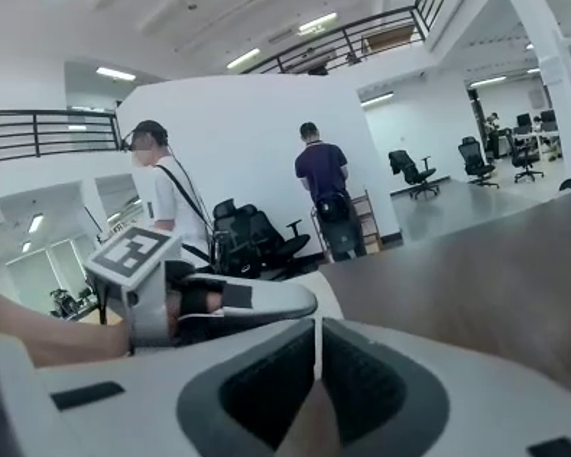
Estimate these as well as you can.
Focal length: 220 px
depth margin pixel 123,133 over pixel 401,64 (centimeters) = 51
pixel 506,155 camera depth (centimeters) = 442
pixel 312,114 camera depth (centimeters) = 248
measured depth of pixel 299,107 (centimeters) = 251
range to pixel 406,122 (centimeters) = 434
